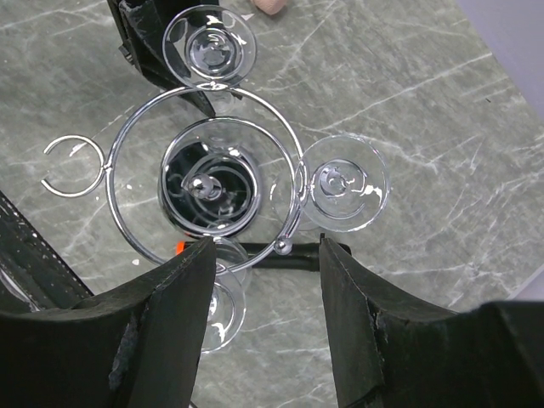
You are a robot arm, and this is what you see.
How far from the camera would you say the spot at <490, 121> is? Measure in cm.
53.3 cm or so.
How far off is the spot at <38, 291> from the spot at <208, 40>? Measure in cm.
Around 42.0 cm.
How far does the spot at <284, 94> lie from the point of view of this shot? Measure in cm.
It's roughly 49.4 cm from the lens.
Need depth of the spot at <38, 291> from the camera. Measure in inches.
Somewhere near 17.9 in.
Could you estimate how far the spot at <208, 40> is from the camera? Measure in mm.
Around 254 mm.
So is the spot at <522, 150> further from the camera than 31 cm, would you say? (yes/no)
yes
